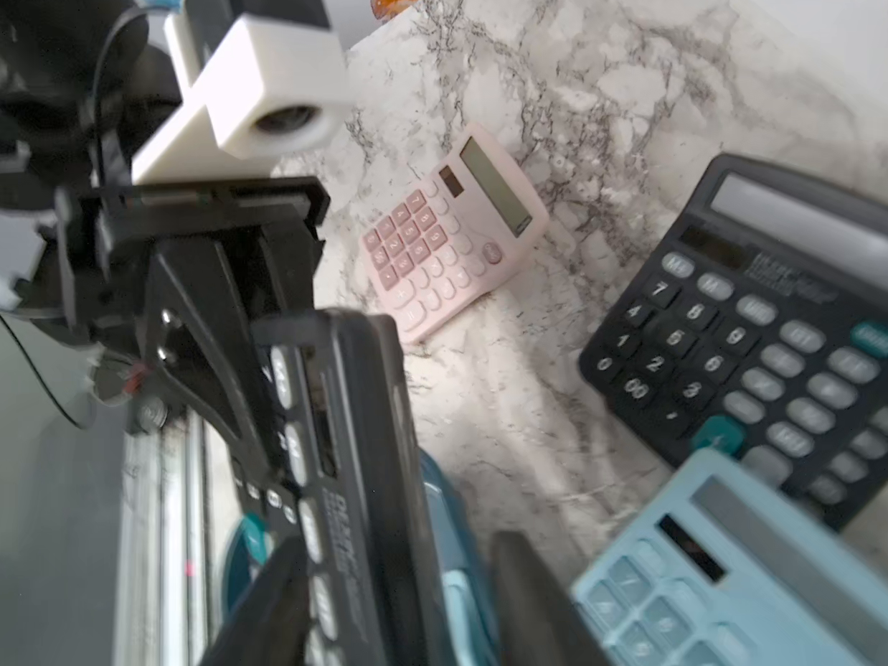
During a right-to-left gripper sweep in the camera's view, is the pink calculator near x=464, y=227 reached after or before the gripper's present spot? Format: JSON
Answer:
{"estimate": "before"}
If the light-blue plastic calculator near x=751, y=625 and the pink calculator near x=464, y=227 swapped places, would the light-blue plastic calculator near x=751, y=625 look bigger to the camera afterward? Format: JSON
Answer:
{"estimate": "no"}
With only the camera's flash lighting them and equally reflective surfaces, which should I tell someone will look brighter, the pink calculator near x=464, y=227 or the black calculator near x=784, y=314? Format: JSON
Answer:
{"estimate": "the black calculator"}
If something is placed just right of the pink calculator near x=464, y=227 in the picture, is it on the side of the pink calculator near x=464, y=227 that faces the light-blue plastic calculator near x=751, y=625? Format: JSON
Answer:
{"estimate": "yes"}
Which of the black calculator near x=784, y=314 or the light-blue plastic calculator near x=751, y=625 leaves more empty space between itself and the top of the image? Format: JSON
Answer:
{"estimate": "the light-blue plastic calculator"}
